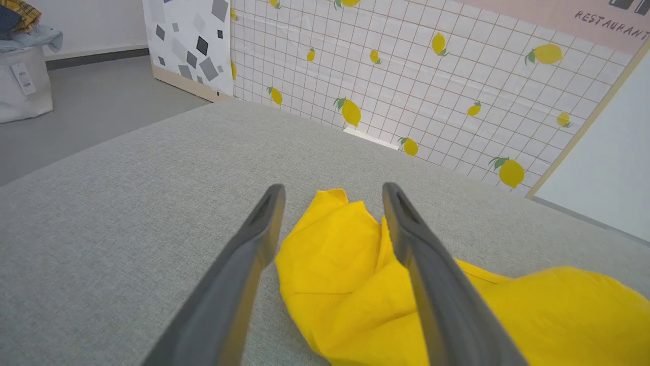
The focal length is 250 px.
The range from the camera to the point at (467, 133) is 0.819 meters.
The point at (261, 65) has a depth from the camera of 1.007 meters.
The camera is separated from the point at (260, 129) by 0.389 meters.
The distance separating the point at (261, 65) and the point at (158, 62) is roughly 0.639 meters.
